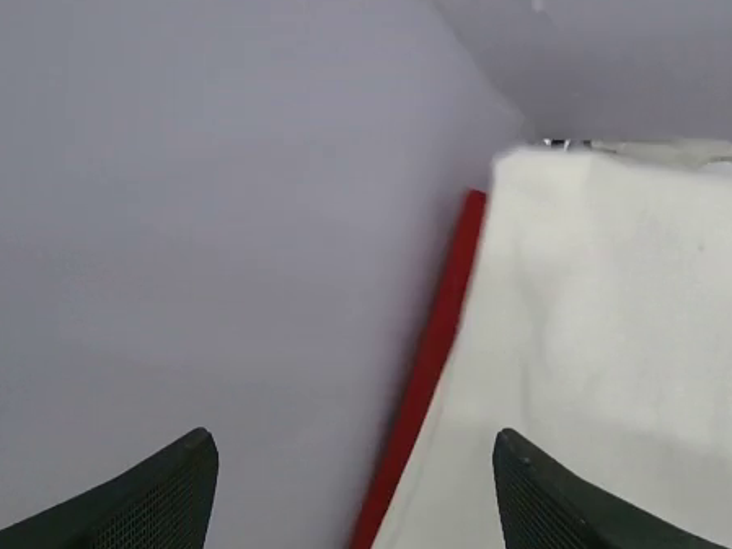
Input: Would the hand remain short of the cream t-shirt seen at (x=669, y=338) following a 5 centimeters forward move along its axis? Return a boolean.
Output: true
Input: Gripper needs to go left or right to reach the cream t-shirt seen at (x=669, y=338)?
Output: I'm going with right.
